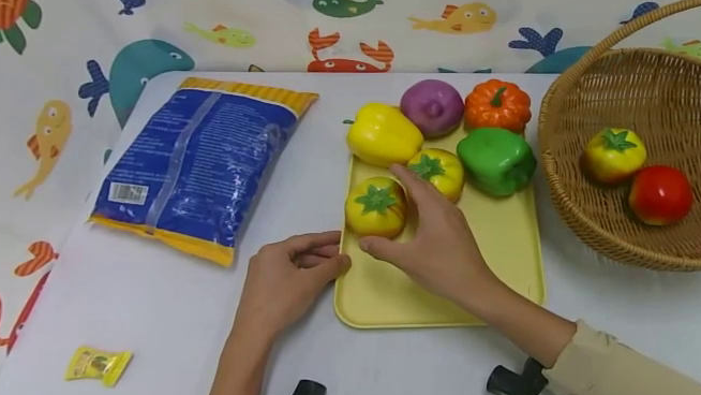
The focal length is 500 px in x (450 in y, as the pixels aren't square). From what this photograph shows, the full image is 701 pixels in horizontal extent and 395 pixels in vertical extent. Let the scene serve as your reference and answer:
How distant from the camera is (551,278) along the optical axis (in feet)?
1.717

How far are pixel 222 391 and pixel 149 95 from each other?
1.541 feet

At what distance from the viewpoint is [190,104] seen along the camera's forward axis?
66.2 centimetres

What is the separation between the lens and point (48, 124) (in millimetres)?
606

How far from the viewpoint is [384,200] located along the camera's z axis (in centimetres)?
54.7

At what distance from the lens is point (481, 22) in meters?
0.584

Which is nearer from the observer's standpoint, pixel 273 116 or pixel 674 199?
pixel 674 199

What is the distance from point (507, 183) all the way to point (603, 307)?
17.5cm

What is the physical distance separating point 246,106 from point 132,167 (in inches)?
5.57

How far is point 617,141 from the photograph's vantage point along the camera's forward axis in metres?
0.513

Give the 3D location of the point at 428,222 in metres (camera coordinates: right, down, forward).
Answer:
(0.070, 0.025, 0.454)

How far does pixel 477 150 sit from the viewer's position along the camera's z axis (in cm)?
55.9

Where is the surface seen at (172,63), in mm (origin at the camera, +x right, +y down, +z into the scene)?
(-249, -214, 771)

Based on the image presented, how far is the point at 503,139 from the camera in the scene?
0.543 m

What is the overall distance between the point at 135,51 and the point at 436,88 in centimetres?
41.6

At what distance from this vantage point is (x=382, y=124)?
0.593 metres

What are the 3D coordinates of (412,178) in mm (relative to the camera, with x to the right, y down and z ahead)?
(60, -19, 491)

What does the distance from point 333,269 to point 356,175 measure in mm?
140

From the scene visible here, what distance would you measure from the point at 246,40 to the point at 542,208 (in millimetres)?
462

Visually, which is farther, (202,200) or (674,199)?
(202,200)
